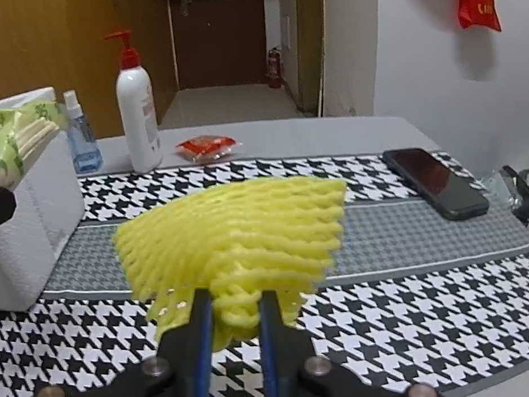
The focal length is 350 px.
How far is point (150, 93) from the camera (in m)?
0.45
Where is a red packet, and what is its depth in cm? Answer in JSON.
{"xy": [209, 148], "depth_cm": 47.6}
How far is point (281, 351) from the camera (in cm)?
8.2
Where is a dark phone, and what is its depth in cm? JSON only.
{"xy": [434, 183], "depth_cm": 38.1}
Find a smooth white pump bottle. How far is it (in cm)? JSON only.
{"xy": [135, 109], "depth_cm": 42.8}
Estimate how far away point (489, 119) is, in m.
1.33
